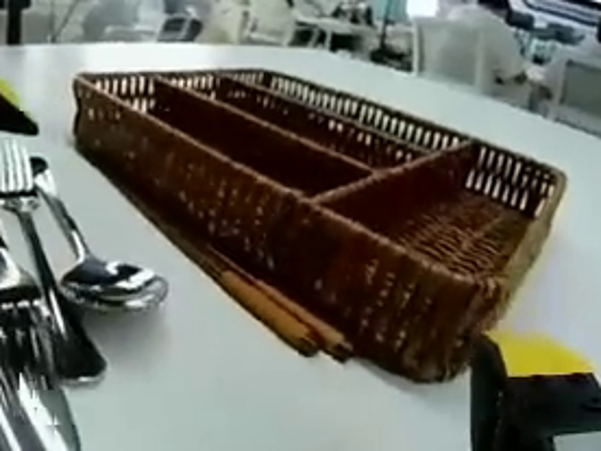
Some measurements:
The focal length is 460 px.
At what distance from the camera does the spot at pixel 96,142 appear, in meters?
about 0.320 m

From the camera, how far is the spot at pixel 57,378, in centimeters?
about 14.6 cm

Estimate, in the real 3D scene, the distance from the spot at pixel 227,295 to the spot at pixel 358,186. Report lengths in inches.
about 3.5 in

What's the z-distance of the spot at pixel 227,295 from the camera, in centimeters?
about 22.3 cm

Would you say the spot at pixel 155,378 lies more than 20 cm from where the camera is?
no

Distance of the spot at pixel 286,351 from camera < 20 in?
yes

